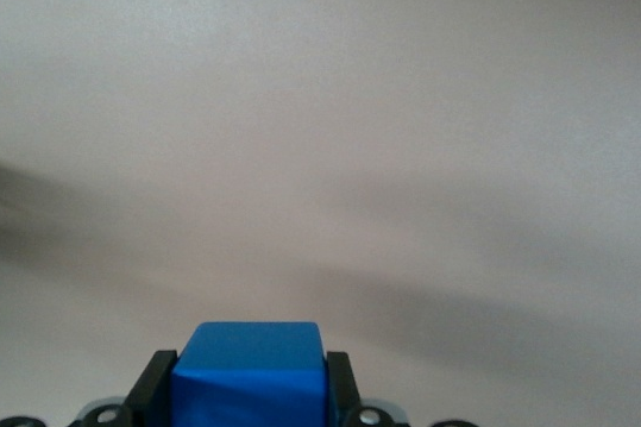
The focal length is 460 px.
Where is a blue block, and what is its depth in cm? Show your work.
Pixel: (249, 381)
Edge pixels: (171, 407), (325, 407)
Apparent span = 325 - 171 = 154 px
Real span ≈ 4.5 cm
Depth = focal length × real span / apparent span = 460 × 4.5 / 154 = 13.4 cm
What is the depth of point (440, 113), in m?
0.33
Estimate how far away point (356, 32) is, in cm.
32.5
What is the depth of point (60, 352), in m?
0.42
